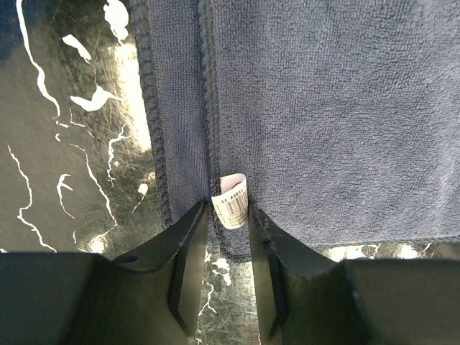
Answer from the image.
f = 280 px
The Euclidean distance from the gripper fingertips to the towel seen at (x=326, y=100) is seven centimetres.
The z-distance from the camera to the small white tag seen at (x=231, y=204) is fourteen centimetres.
